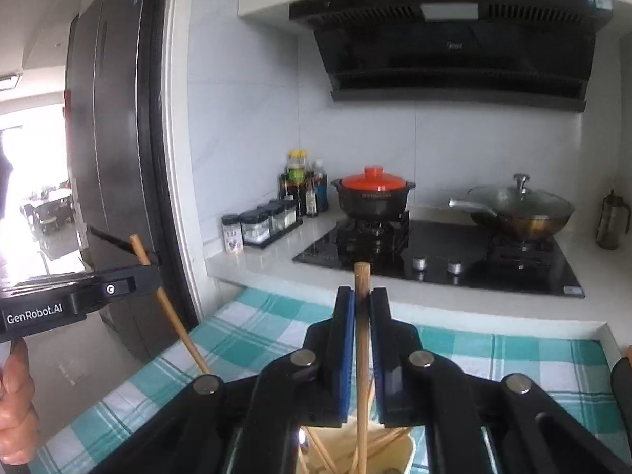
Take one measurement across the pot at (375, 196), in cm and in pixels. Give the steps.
True size ~ 16.6 cm
Edge pixels: (358, 219), (380, 167)
Apparent size = sqrt((380 - 358)**2 + (219 - 167)**2) = 56 px
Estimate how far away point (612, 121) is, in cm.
81.7
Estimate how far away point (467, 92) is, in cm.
91.7
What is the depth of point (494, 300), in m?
0.617
